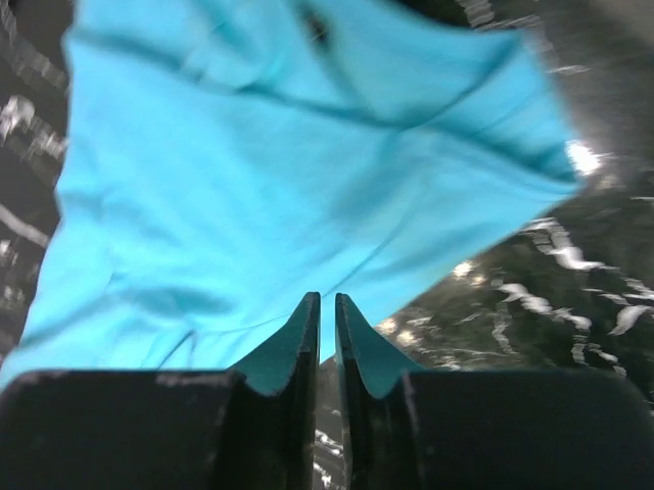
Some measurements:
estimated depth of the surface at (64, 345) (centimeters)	36
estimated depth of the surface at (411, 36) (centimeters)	16
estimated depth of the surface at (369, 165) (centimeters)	19
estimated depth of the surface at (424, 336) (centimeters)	26
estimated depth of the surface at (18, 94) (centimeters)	23
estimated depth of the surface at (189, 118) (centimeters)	20
